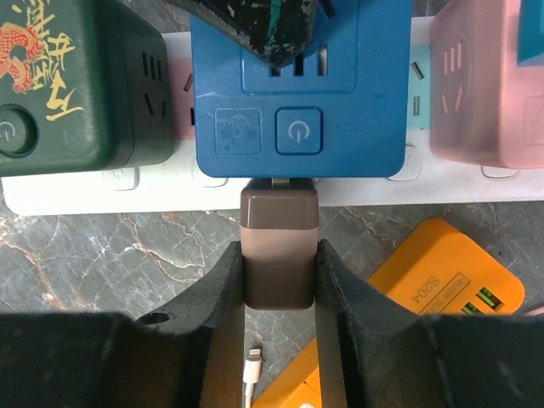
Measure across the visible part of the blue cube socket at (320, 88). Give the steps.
True span ≈ 5.8 cm
Edges: (194, 90), (407, 87)
Span in pixels = √((407 − 194)² + (90 − 87)²) = 213 px
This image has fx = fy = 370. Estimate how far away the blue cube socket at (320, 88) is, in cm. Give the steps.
Depth = focal length × true span ÷ span in pixels = 370 × 5.8 ÷ 213 = 10.1 cm
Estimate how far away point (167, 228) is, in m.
0.202
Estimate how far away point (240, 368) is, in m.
0.108
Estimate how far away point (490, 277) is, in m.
0.163
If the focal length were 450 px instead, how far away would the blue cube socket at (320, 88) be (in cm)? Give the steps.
Depth = focal length × true span ÷ span in pixels = 450 × 5.8 ÷ 213 = 12.3 cm
